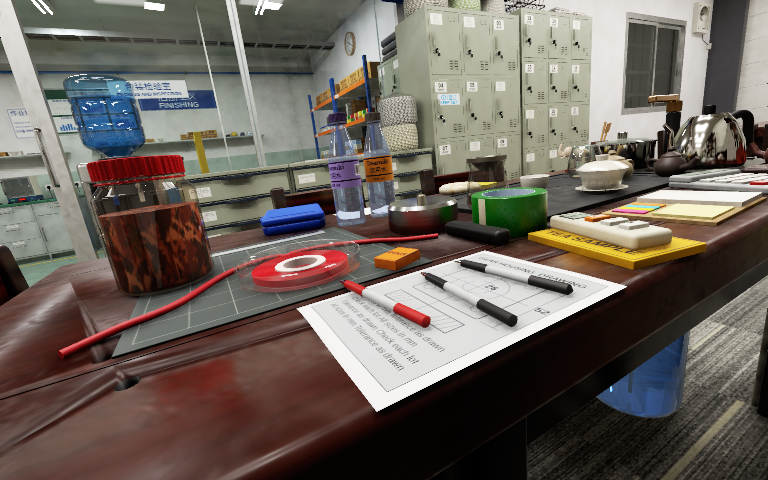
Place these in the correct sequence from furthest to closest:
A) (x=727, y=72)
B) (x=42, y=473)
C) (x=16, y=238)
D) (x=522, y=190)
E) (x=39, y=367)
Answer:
1. (x=727, y=72)
2. (x=16, y=238)
3. (x=522, y=190)
4. (x=39, y=367)
5. (x=42, y=473)

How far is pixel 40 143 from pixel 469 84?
2.64 metres

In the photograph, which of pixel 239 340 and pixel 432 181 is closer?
pixel 239 340

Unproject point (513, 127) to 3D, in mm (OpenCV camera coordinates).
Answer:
(1068, -928, 2799)

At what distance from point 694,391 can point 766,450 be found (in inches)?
8.91

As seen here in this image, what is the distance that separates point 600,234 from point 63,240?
248.59 inches

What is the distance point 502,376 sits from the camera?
0.23 metres

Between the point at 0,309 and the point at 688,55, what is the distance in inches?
271.58

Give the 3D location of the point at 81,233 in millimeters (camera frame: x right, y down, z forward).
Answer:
(-1681, -36, 1886)

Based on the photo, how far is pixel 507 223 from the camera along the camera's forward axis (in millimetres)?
485

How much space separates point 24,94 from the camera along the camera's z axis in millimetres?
1792

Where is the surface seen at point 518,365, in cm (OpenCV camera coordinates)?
(9.3, 8.7, 23.6)

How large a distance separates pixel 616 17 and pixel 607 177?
451.0 centimetres

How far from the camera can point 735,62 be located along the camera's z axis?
474.4cm

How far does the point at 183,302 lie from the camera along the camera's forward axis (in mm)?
368

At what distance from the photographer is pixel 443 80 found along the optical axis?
240.2 cm

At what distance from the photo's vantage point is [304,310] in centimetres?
32.5

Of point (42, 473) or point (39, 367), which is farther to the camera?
point (39, 367)

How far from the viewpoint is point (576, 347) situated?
0.27 meters

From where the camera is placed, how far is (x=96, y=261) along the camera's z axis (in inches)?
26.01

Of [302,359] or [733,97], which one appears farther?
[733,97]

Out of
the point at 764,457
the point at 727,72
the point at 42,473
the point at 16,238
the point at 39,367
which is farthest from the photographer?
the point at 727,72

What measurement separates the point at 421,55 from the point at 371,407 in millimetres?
2598
